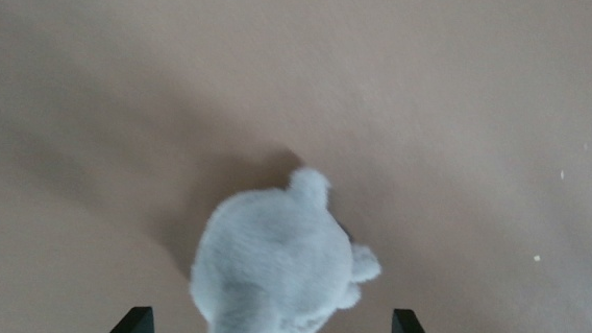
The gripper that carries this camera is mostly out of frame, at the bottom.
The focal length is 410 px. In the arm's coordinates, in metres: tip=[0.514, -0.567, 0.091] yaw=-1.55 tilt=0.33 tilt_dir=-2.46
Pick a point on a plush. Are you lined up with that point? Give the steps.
Plush: pixel (277, 265)
Spot straight below the gripper: (262, 283)
Gap right in the image ≈ 0.008 m
Gap up in the image ≈ 0.007 m
Image right, in the arm's axes = (cos(yaw), sin(yaw)) = (cos(-1.55), sin(-1.55)) = (0.021, -1.000)
Image up, in the arm's axes = (-sin(yaw), cos(yaw)) = (1.000, 0.021)
Move = gap right * image right + gap up * image up = 0.008 * (0.021, -1.000) + 0.007 * (1.000, 0.021) = (0.007, -0.008) m
New position = tip + move = (0.514, -0.567) + (0.007, -0.008) = (0.521, -0.575) m
Distance to move = sqrt(0.007^2 + (-0.008)^2) = 0.011 m
Lined up (within 0.02 m)? 0.011 < 0.02, so yes
